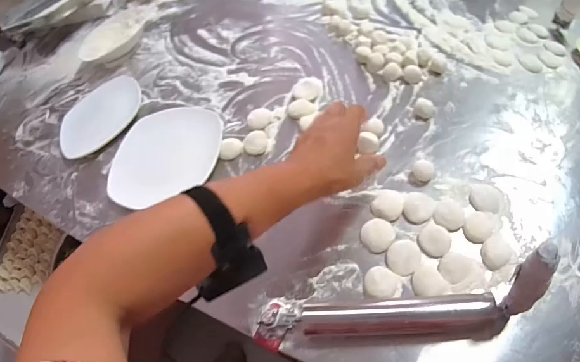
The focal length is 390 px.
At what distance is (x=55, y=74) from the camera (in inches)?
32.18

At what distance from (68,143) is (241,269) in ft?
1.56

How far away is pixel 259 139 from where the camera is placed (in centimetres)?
54.5

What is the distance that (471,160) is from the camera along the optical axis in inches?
18.36

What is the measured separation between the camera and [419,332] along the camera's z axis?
353 mm

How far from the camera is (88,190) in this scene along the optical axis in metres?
0.57

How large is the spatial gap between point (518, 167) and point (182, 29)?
0.68 metres

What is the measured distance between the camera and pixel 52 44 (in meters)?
0.93

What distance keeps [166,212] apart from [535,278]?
0.31 m

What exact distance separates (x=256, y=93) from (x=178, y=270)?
393 millimetres

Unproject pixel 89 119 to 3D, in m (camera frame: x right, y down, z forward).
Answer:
(-0.360, -0.125, 0.632)

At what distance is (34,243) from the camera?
3.030 feet

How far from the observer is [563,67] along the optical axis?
536 millimetres

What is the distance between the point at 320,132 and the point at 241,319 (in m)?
0.22

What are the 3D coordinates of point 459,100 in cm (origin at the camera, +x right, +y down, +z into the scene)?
(24.5, -12.6, 52.5)

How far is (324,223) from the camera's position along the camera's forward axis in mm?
469

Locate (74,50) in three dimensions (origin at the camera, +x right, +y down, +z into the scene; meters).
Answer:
(-0.540, -0.357, 0.847)
